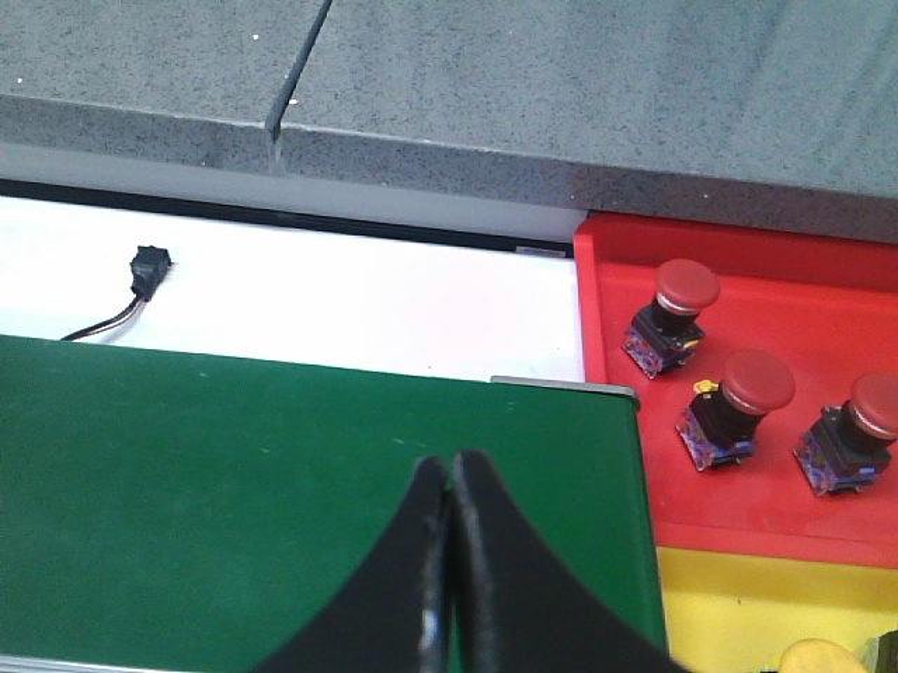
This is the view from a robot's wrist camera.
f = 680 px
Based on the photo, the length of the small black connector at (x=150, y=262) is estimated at 36mm.
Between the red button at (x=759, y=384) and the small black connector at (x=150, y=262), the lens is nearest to the red button.
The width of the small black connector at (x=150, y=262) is 22mm.
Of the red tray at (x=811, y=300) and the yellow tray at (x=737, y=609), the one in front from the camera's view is the yellow tray.
